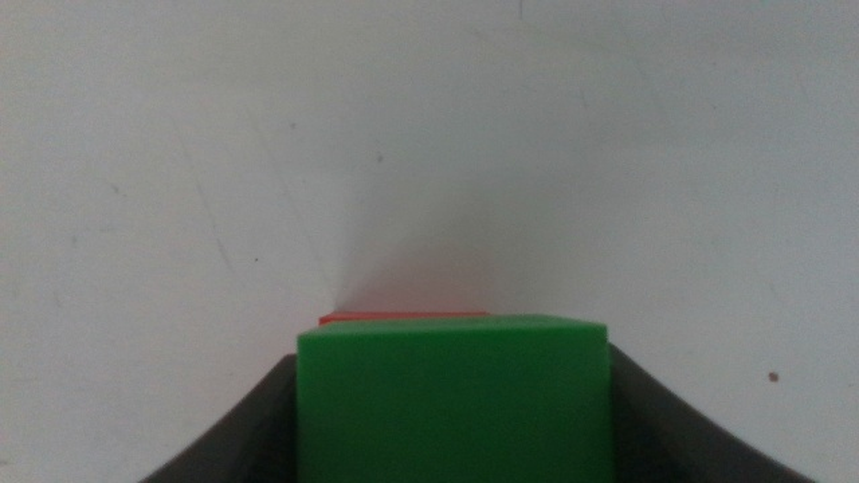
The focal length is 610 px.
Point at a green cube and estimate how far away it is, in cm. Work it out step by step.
Position in the image: (446, 400)
Endpoints: (297, 399), (608, 399)
Span in pixels = 608 - 297 = 311 px
Actual span ≈ 5.1 cm
Depth = focal length × actual span / span in pixels = 610 × 5.1 / 311 = 10.0 cm
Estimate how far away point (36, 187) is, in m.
0.190
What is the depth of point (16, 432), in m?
0.184
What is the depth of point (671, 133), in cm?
20.6
